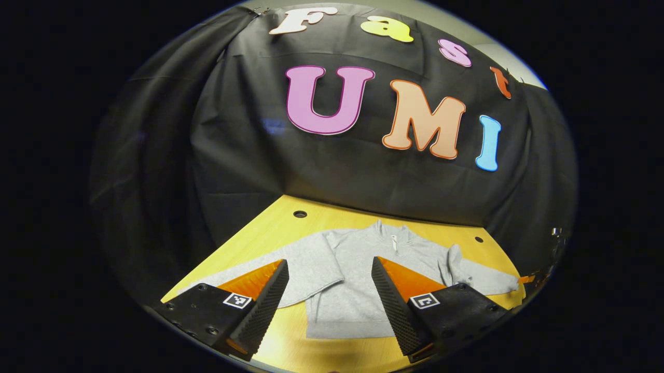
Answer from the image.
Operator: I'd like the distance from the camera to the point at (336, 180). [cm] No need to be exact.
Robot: That's 61 centimeters.
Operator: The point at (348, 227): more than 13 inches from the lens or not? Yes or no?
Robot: yes
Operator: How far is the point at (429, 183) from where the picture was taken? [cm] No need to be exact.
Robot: Its depth is about 55 centimeters.
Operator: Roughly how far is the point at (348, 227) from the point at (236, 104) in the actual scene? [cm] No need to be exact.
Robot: Just about 69 centimeters.
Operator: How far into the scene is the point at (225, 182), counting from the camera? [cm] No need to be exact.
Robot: 61 centimeters, roughly.
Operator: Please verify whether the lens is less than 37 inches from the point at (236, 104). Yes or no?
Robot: yes
